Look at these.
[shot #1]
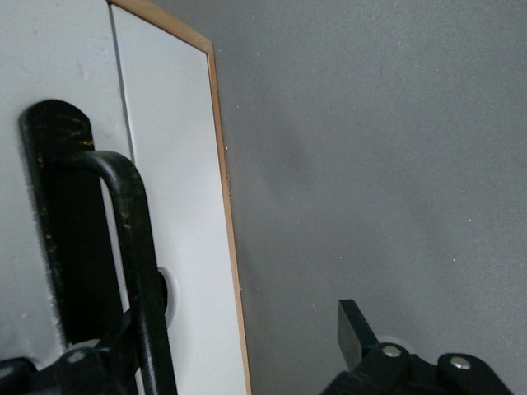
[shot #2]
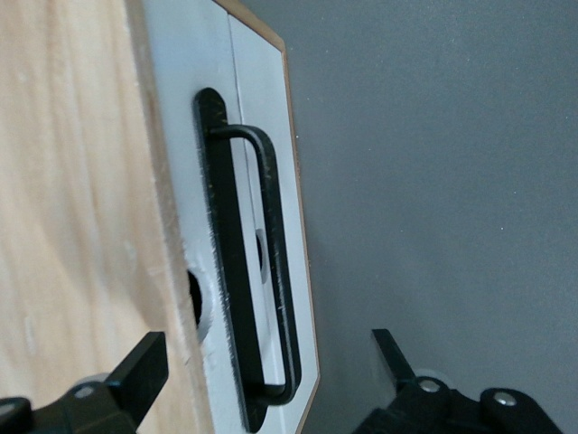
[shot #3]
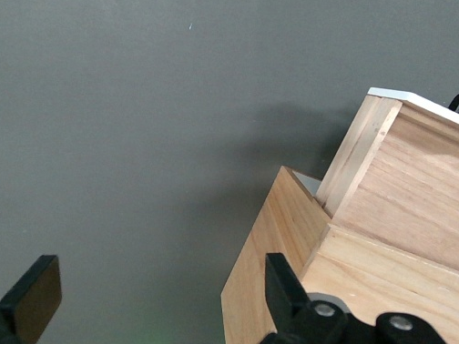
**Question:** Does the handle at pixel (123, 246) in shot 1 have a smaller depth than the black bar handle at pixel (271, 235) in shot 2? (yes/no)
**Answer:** yes

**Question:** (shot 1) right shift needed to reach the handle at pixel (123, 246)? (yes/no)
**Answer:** no

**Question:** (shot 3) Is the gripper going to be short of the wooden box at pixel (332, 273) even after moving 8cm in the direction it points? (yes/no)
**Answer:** yes

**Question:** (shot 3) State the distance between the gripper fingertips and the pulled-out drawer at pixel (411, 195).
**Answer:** about 38.8cm

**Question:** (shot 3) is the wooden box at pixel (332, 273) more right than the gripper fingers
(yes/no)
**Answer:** yes

